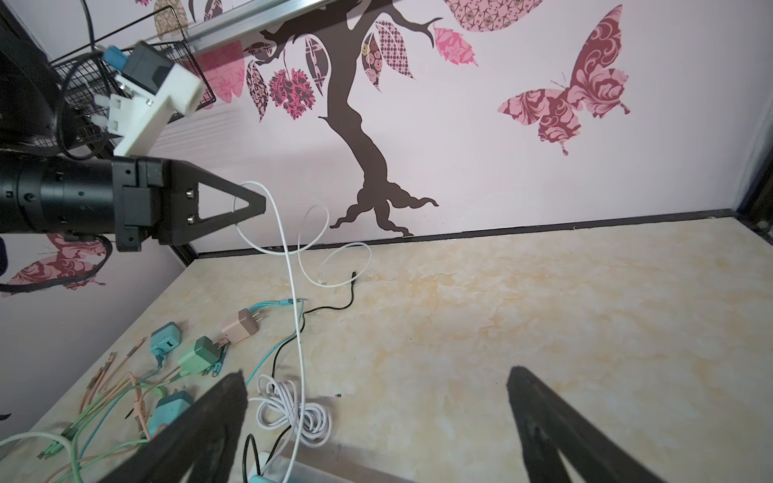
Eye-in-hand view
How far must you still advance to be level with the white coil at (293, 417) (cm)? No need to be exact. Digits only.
14
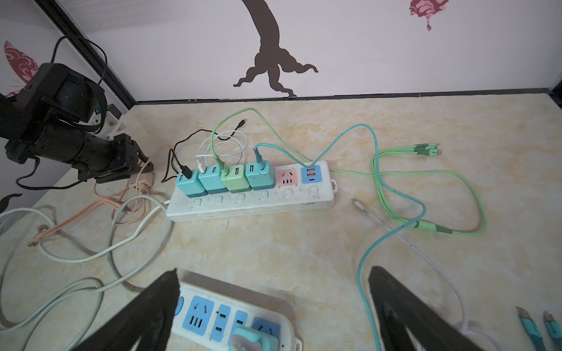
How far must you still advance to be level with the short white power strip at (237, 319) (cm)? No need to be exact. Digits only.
8
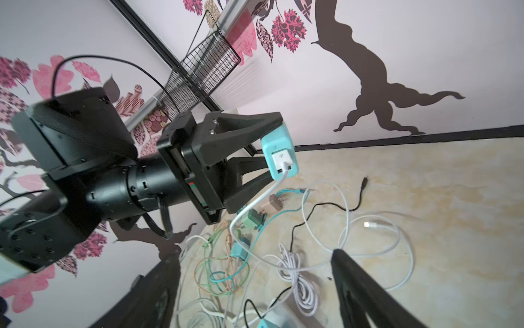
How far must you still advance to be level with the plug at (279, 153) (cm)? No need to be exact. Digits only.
8
